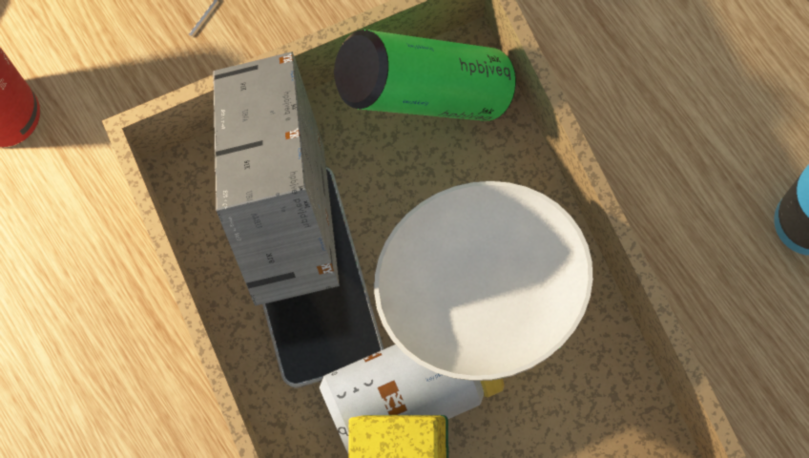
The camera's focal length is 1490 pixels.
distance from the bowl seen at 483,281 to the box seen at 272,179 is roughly 17.1 cm
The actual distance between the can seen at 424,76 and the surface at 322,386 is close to 22.0 cm.
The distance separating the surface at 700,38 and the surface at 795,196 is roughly 16.5 cm.
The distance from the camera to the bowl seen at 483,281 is 101.7 cm.
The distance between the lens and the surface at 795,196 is 102.0 cm.
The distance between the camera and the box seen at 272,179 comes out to 93.9 cm.
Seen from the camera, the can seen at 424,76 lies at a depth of 100.3 cm.
